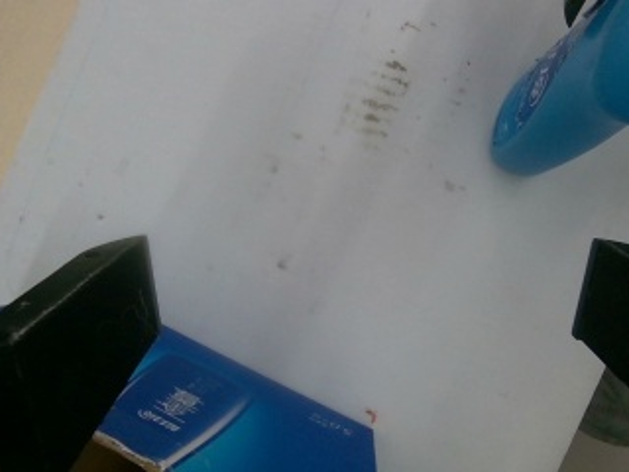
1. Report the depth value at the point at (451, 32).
33.0cm.
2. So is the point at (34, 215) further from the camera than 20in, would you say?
Nope.
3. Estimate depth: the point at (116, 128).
35.1cm.
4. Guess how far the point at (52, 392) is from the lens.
6.3cm.
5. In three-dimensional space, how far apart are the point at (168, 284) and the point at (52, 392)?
29.2cm.
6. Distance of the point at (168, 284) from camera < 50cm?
Yep.
